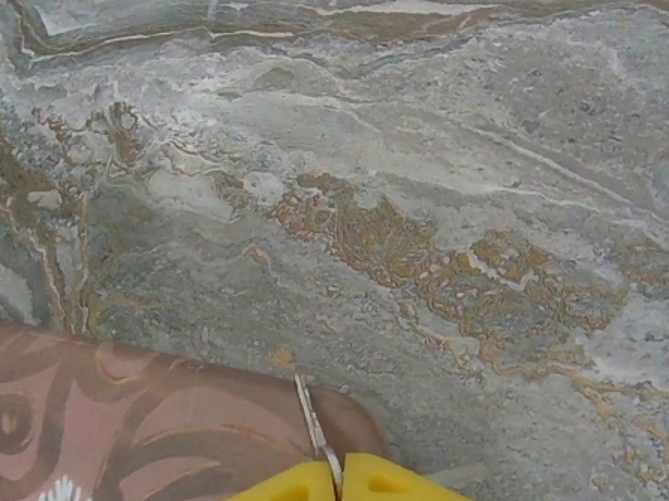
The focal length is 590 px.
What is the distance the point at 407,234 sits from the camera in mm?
204

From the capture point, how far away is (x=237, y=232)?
0.22 m

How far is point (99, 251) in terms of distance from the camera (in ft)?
0.73

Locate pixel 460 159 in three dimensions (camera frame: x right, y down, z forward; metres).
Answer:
(0.045, -0.032, 0.210)

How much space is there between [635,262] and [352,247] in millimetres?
92

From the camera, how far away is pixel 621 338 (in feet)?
0.59

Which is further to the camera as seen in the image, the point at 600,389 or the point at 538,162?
the point at 538,162

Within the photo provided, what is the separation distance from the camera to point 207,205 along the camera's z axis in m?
0.22

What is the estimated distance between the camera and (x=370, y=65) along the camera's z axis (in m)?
0.23

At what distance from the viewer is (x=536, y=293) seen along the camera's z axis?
0.19 meters

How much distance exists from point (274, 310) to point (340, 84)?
9.2 cm

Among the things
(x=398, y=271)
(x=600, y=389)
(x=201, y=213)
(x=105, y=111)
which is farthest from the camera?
(x=105, y=111)

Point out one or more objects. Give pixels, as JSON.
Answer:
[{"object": "thin key", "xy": [315, 431]}]

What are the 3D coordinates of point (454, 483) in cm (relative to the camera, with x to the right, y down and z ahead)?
(3.6, 7.1, 17.5)

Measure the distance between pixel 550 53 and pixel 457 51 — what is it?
0.111ft

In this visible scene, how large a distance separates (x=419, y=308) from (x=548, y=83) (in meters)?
0.10

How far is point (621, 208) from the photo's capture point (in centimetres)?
19.3

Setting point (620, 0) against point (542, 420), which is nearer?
point (542, 420)
